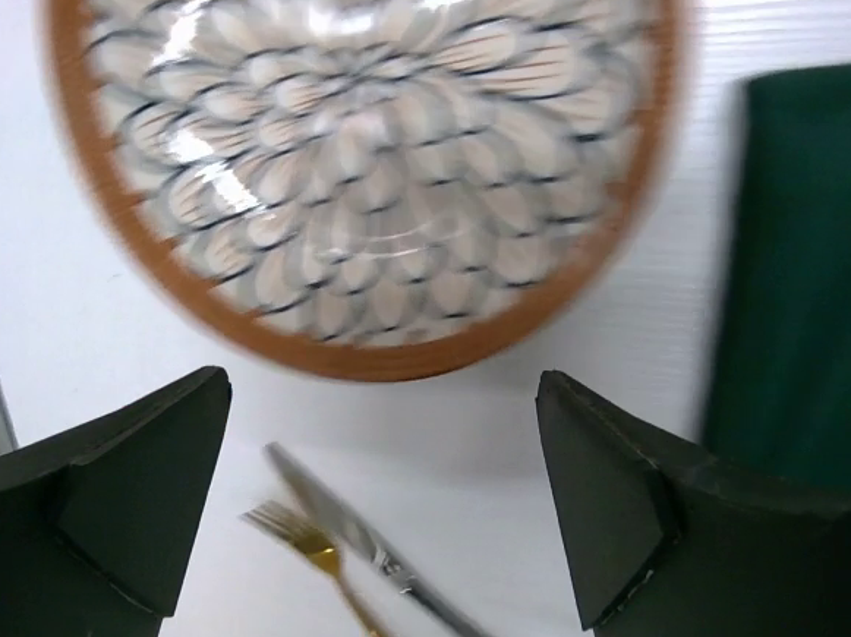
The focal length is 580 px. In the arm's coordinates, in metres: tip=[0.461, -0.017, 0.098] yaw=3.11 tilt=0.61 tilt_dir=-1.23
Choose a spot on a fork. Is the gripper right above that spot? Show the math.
Fork: at (273, 517)
Going straight down, the gripper lands at: (431, 308)
Error right in the picture ≈ -0.088 m
Error up in the picture ≈ -0.129 m
Picture right, in the arm's axes = (cos(yaw), sin(yaw)) = (cos(3.11), sin(3.11)) = (-1.000, 0.032)
Picture up, in the arm's axes = (-sin(yaw), cos(yaw)) = (-0.032, -1.000)
Move = error right × picture right + error up × picture up = -0.088 × (-1.000, 0.032) + (-0.129) × (-0.032, -1.000) = (0.092, 0.126) m
New position = tip + move = (0.461, -0.017) + (0.092, 0.126) = (0.553, 0.109) m
Distance to move = √(0.092² + 0.126²) = 0.156 m
Lined up (within 0.02 m)? 0.156 ≥ 0.02, so no
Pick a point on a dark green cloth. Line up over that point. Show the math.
Dark green cloth: at (794, 400)
Going straight down, the gripper lands at: (431, 308)
Error right in the picture ≈ 0.127 m
Error up in the picture ≈ -0.028 m
Picture right, in the arm's axes = (cos(yaw), sin(yaw)) = (cos(3.11), sin(3.11)) = (-1.000, 0.032)
Picture up, in the arm's axes = (-sin(yaw), cos(yaw)) = (-0.032, -1.000)
Move = error right × picture right + error up × picture up = 0.127 × (-1.000, 0.032) + (-0.028) × (-0.032, -1.000) = (-0.126, 0.032) m
New position = tip + move = (0.461, -0.017) + (-0.126, 0.032) = (0.335, 0.015) m
Distance to move = √((-0.126)² + 0.032²) = 0.130 m
Already lined up (within 0.02 m)? 0.130 ≥ 0.02, so no
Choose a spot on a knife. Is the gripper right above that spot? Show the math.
Knife: at (328, 510)
Going straight down, the gripper lands at: (431, 308)
Error right in the picture ≈ -0.056 m
Error up in the picture ≈ -0.118 m
Picture right, in the arm's axes = (cos(yaw), sin(yaw)) = (cos(3.11), sin(3.11)) = (-1.000, 0.032)
Picture up, in the arm's axes = (-sin(yaw), cos(yaw)) = (-0.032, -1.000)
Move = error right × picture right + error up × picture up = -0.056 × (-1.000, 0.032) + (-0.118) × (-0.032, -1.000) = (0.060, 0.116) m
New position = tip + move = (0.461, -0.017) + (0.060, 0.116) = (0.521, 0.099) m
Distance to move = √(0.060² + 0.116²) = 0.131 m
Lined up (within 0.02 m)? 0.131 ≥ 0.02, so no
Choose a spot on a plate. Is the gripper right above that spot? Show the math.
Plate: at (371, 164)
Going straight down, the gripper lands at: (431, 308)
Error right in the picture ≈ -0.026 m
Error up in the picture ≈ 0.049 m
Picture right, in the arm's axes = (cos(yaw), sin(yaw)) = (cos(3.11), sin(3.11)) = (-1.000, 0.032)
Picture up, in the arm's axes = (-sin(yaw), cos(yaw)) = (-0.032, -1.000)
Move = error right × picture right + error up × picture up = -0.026 × (-1.000, 0.032) + 0.049 × (-0.032, -1.000) = (0.024, -0.050) m
New position = tip + move = (0.461, -0.017) + (0.024, -0.050) = (0.485, -0.067) m
Distance to move = √(0.024² + (-0.050)²) = 0.055 m
Lined up (within 0.02 m)? 0.055 ≥ 0.02, so no
